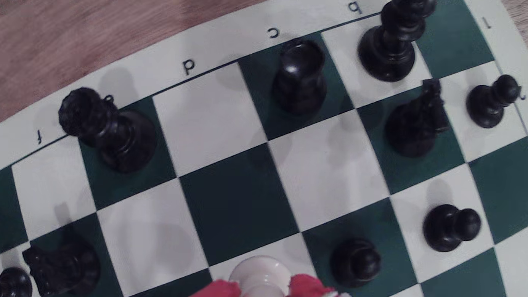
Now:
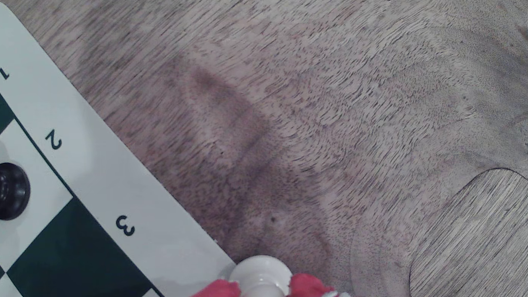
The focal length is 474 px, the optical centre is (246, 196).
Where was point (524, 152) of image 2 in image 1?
out of view
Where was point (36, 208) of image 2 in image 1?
[500, 130]
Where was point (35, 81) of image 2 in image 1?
[506, 46]
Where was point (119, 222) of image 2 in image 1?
out of view
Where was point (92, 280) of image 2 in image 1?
[524, 194]
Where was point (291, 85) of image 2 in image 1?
out of view
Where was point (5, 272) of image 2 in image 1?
[466, 163]
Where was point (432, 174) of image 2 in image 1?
out of view
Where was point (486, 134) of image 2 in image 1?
out of view
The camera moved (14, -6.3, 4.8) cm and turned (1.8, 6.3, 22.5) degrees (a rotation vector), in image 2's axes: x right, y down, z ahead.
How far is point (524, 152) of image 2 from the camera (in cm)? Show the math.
Match in image 1: out of view, so can't triangulate
Depth by eye ≈ 13.6 cm
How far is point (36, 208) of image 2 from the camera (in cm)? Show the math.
Match in image 1: (500, 130)
Lens distortion: too large to triangulate
Depth by eye ≈ 13.7 cm
